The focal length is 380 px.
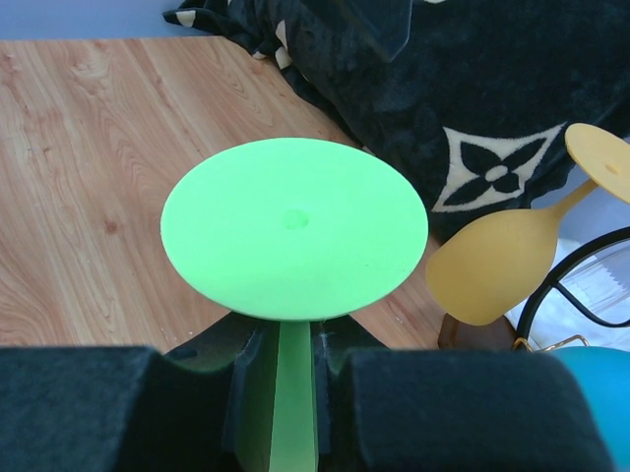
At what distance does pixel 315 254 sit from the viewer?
9.9 centimetres

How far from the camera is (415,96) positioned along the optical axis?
0.456 meters

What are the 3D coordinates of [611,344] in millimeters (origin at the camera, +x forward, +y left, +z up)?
(488, -386, -144)

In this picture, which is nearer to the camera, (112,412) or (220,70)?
(112,412)

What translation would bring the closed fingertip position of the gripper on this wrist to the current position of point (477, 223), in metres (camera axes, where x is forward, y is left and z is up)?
(0.174, -0.147, 0.028)

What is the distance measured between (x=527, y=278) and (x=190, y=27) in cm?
67.2

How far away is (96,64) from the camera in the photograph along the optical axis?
1.772 feet

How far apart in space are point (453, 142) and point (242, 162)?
38.2cm

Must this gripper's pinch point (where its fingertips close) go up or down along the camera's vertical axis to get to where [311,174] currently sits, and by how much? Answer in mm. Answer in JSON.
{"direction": "up", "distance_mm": 38}

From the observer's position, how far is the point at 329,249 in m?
0.101

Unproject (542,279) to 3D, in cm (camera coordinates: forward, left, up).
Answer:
(30.0, -18.2, -3.7)

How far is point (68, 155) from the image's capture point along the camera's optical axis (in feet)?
1.423

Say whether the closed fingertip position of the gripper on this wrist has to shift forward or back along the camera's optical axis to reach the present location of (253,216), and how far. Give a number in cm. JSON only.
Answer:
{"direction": "back", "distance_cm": 4.1}

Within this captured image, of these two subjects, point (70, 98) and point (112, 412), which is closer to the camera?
point (112, 412)

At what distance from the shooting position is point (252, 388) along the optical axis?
0.237ft

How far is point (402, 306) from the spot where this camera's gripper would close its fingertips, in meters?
0.333

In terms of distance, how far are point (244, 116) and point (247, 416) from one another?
0.553 metres

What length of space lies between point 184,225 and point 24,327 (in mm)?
310

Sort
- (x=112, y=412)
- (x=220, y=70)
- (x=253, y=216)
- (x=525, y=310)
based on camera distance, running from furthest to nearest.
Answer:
(x=220, y=70) → (x=525, y=310) → (x=253, y=216) → (x=112, y=412)

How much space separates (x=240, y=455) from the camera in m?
0.072

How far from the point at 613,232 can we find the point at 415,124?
23.3 cm

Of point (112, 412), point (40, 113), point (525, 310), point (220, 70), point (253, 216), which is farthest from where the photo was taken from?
point (220, 70)

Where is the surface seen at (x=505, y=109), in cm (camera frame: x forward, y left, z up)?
(42.3, -21.5, 13.8)

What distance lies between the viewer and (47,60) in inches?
20.21

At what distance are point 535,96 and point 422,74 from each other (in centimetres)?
12.5

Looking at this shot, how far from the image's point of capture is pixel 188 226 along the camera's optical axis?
4.06 inches

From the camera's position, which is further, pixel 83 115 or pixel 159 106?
pixel 159 106
